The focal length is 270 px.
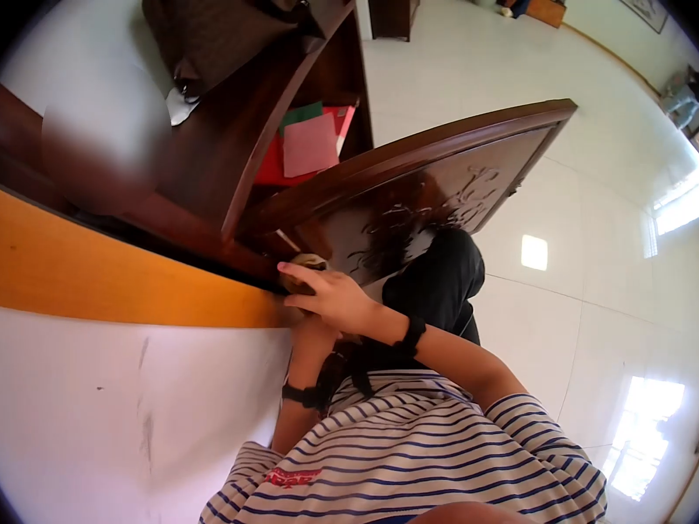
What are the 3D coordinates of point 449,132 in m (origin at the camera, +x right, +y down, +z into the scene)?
(0.135, -0.180, 0.319)

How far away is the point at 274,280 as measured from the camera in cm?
42.9

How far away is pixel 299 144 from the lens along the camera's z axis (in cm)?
72.5

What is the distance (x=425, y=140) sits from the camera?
0.318 meters

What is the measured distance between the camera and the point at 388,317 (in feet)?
1.242

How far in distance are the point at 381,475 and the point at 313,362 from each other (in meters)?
0.248

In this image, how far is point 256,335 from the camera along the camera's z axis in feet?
1.364

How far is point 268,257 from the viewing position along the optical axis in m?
0.399

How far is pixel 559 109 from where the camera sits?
0.315m

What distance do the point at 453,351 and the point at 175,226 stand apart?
1.173ft

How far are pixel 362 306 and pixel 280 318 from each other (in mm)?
183

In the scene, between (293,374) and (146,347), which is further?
(293,374)

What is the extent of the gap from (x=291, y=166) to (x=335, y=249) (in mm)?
298

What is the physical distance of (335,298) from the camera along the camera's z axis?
14.52 inches

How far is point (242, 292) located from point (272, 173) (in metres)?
0.524

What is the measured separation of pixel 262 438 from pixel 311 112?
90.4cm

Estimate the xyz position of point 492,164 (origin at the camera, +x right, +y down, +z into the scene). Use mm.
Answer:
(272, -193, 441)

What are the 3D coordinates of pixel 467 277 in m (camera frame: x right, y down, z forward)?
(0.240, 0.028, 0.510)

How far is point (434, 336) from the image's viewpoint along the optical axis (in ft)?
1.154
